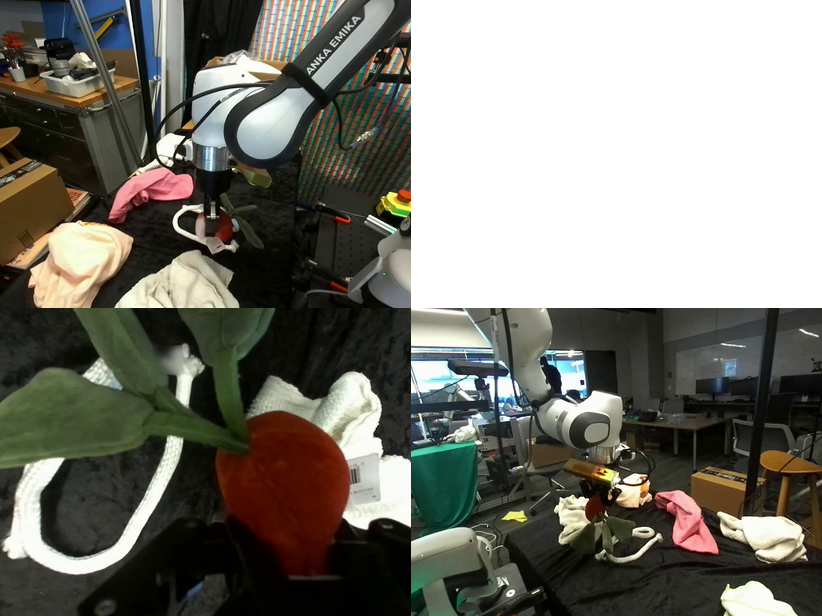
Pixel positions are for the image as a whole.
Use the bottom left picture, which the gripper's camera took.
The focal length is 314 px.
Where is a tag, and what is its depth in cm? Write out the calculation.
Location: (364, 477)
Endpoints: (363, 456), (364, 503)
Span in the image = sqrt((364 - 363)**2 + (503 - 456)**2) = 47 px
Physical span ~ 4.1 cm
Distance = focal length * physical span / span in the image = 314 * 4.1 / 47 = 27.4 cm
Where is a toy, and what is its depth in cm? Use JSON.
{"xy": [287, 478], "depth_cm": 12.1}
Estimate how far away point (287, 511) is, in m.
0.115
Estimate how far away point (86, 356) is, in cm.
22.8
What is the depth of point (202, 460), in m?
0.271
